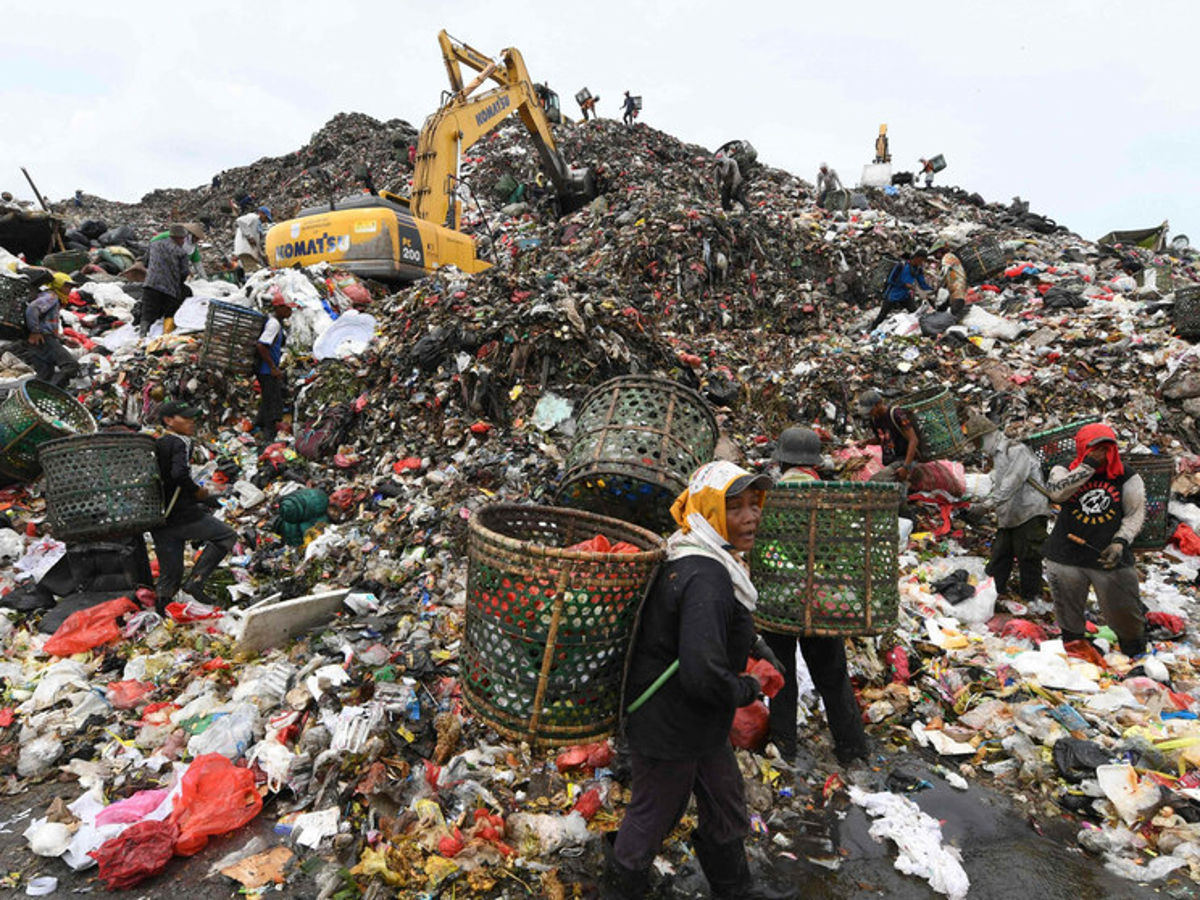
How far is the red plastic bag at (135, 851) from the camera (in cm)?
249.2
